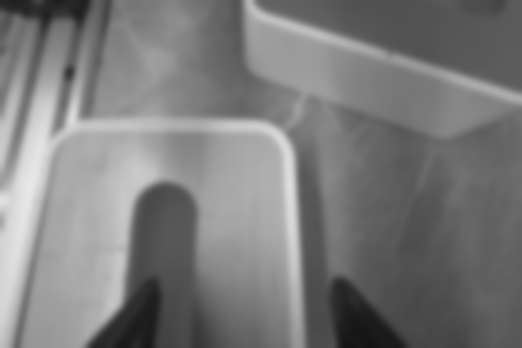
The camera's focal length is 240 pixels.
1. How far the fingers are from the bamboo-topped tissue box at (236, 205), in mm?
35 mm
